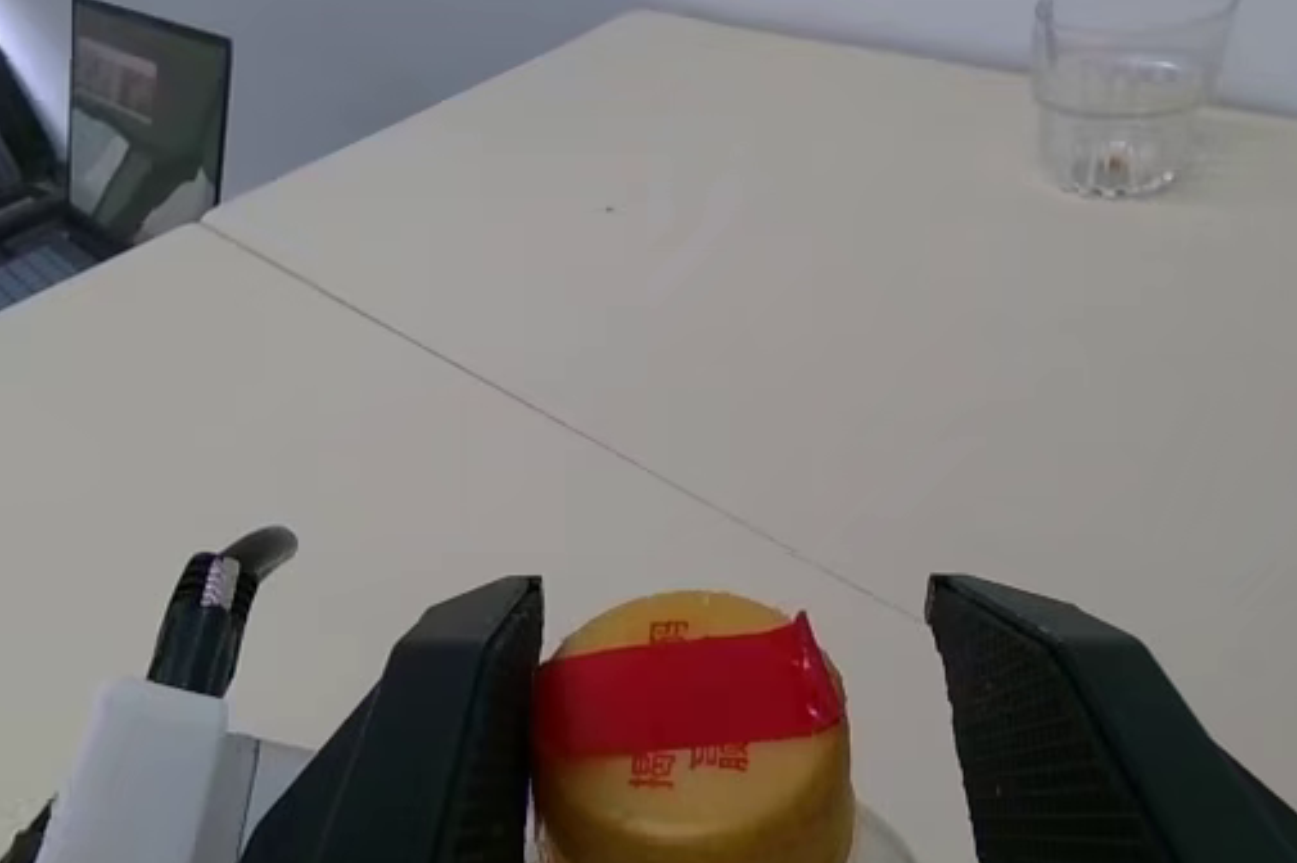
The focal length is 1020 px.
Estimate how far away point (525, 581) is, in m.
0.101
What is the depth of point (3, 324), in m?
0.571
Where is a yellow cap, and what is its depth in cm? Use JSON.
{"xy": [702, 856], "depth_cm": 8.0}
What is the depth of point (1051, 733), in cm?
7.6
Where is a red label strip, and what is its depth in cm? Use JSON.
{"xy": [725, 689], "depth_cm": 8.9}
